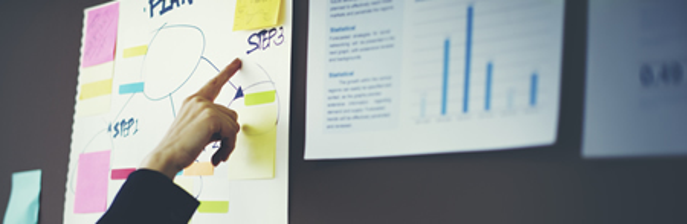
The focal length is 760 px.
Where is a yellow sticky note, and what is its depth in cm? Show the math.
Position in the image: (255, 144)
Endpoints: (248, 179), (263, 104)
Apparent size = √((263 − 248)² + (179 − 104)²) = 76 px
True size ≈ 7.4 cm
Depth = focal length × true size / apparent size = 760 × 7.4 / 76 = 74.0 cm
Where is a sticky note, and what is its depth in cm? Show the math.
Position in the image: (92, 182)
Endpoints: (87, 212), (98, 151)
Apparent size = √((98 − 87)² + (212 − 151)²) = 62 px
True size ≈ 7.2 cm
Depth = focal length × true size / apparent size = 760 × 7.2 / 62 = 88.3 cm
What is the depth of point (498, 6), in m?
0.626
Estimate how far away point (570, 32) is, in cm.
60.3
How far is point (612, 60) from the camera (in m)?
0.580
